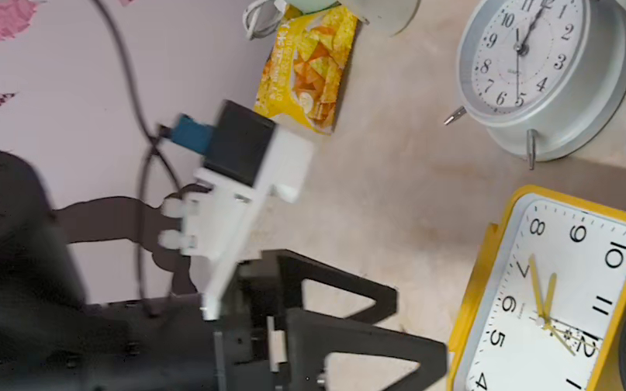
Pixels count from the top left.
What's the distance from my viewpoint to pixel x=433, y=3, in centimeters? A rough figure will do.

The camera is 50 cm from pixel x=433, y=3.

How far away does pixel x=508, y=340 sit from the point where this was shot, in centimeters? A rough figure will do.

It's 30 cm away.

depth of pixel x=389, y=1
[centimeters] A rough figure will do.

Its depth is about 50 cm.

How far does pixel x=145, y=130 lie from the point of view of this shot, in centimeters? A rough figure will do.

75 cm from the camera.

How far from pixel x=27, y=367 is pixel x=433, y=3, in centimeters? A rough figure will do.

They're about 42 cm apart.

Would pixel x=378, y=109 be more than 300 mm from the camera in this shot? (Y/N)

Y.

